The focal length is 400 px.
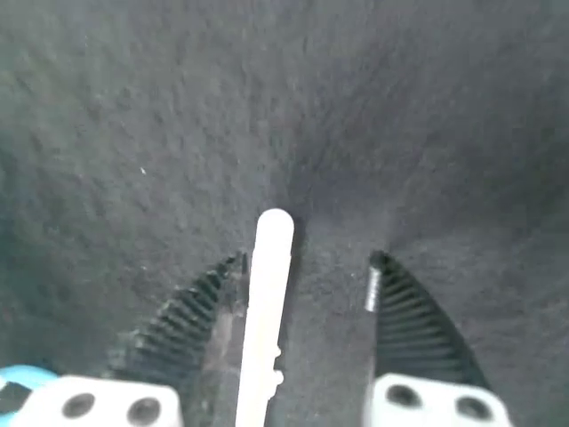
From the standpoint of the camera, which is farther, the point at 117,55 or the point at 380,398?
the point at 117,55

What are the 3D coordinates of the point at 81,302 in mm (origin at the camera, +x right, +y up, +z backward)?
(-76, -36, -156)

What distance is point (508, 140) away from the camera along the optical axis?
0.371 ft

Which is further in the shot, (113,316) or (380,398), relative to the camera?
(113,316)

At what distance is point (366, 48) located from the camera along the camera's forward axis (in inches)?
4.10

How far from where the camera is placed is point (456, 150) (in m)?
0.12

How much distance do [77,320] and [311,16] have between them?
0.462ft

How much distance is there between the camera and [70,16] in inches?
4.16

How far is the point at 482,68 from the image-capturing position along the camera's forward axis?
0.10 m

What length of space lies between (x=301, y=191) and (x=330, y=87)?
33mm

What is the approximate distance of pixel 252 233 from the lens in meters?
0.14

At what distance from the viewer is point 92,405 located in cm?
7.4

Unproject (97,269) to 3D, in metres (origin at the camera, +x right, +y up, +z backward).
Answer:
(-0.066, -0.022, -0.147)

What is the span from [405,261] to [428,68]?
0.06 metres

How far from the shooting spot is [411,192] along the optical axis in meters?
0.12

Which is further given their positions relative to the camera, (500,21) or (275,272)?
(275,272)

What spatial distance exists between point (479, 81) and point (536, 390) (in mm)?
129

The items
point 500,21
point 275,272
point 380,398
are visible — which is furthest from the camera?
point 275,272

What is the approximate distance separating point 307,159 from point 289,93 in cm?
2.0

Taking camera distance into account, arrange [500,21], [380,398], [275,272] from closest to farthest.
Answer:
[380,398], [500,21], [275,272]

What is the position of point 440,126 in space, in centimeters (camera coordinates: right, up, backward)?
(4.5, 2.3, -11.3)

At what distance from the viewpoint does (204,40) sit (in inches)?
4.18

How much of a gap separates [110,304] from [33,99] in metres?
0.08
